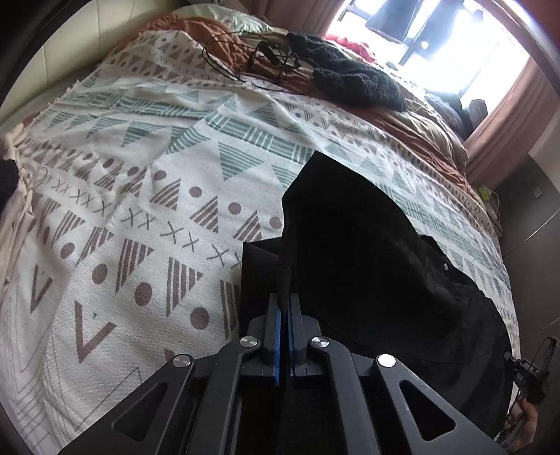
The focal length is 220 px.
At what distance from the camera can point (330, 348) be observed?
0.074m

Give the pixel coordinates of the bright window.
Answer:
(455, 39)

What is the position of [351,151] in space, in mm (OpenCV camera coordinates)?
(145, -191, 400)

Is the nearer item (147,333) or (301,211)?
(147,333)

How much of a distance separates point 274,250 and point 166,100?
13.43 inches

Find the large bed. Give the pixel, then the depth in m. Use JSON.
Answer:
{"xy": [147, 196], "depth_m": 0.173}

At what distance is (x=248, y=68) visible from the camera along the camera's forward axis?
46.6cm

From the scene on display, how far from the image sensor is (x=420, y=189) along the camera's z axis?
445 mm

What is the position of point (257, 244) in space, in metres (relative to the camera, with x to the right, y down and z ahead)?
(-0.021, 0.001, 0.186)

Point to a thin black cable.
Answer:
[254,57]

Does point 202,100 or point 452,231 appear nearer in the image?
point 202,100

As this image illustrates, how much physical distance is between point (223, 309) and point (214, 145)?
0.208 m

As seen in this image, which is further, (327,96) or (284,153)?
(327,96)

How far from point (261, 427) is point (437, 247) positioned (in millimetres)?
344

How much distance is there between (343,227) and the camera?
165 millimetres

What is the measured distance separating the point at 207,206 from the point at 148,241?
71 millimetres

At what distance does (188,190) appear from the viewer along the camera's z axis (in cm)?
19.8

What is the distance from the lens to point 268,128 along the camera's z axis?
0.325m

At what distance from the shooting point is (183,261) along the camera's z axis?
157 mm

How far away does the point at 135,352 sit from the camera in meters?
0.104

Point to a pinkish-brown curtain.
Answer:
(511, 116)
